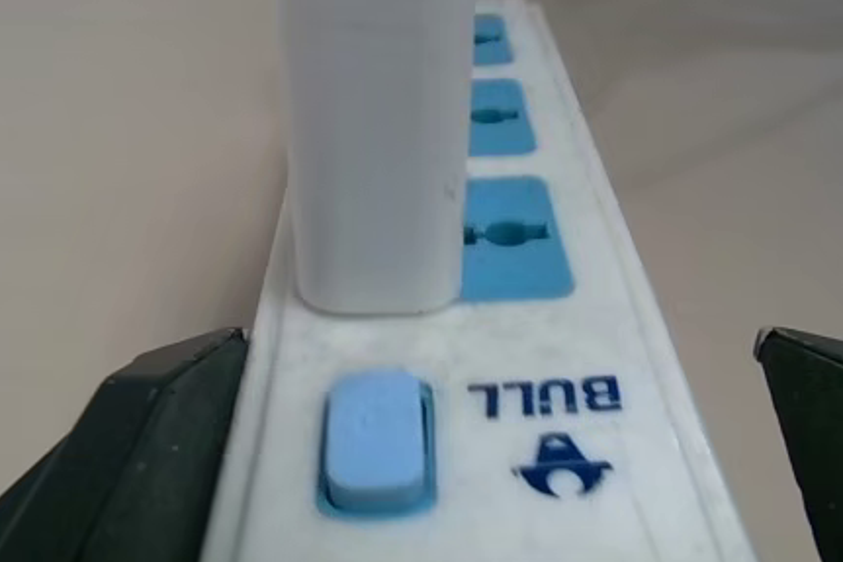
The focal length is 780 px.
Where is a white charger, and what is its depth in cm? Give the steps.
Location: (372, 100)
Opposite edges: (286, 103), (468, 103)
Span in pixels = 468 - 286 = 182 px
Physical span ≈ 2.1 cm
Distance from the camera = focal length · physical span / span in pixels = 780 · 2.1 / 182 = 9.0 cm
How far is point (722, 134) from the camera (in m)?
0.21
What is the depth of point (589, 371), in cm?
9.6
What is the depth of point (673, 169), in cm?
20.1
